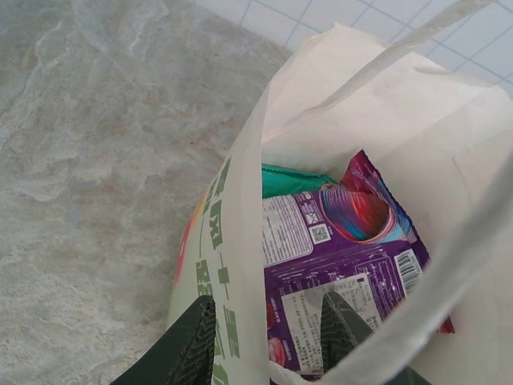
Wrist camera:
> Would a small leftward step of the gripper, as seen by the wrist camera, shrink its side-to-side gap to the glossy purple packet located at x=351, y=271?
No.
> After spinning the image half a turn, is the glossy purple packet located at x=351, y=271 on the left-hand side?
Yes.
